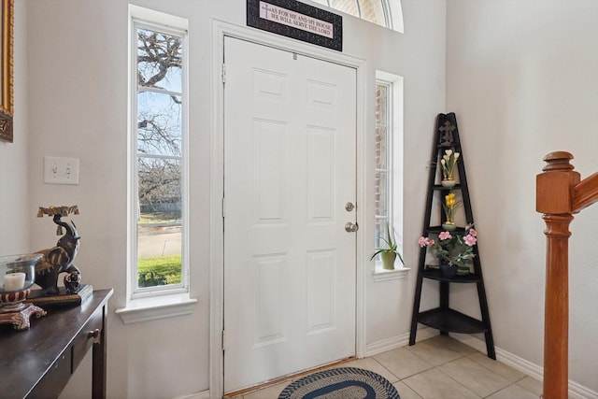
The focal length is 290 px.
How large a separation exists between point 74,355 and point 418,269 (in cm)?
217

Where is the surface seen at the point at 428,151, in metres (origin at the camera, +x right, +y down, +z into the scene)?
(1.06, -0.39, 2.34)

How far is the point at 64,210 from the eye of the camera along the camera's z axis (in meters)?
1.02

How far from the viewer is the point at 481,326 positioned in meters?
2.10

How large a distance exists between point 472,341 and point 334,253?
1.34 metres

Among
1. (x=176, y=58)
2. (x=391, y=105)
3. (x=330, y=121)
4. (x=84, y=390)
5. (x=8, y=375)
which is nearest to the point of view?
(x=8, y=375)

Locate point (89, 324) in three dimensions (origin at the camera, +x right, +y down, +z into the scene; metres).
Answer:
(-0.71, 0.42, 0.96)

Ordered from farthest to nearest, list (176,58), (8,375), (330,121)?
(330,121)
(176,58)
(8,375)

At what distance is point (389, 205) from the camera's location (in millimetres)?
2328

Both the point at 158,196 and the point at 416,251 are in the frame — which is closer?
the point at 158,196

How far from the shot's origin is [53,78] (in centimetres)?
131

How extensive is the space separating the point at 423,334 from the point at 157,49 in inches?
108

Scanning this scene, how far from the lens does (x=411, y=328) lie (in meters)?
2.26

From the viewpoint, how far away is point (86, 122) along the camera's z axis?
1361mm

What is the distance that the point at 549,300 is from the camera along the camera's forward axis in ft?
2.60

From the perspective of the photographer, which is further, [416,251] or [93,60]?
[416,251]

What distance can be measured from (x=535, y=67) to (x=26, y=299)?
2.82 m

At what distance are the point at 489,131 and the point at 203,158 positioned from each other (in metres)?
2.02

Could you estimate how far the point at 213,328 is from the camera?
62.9 inches

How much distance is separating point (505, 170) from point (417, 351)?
57.9 inches

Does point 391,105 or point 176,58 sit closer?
point 176,58

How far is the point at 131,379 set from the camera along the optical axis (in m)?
1.44

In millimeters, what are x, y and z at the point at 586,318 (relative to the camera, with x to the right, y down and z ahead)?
(1643, 679, 1638)
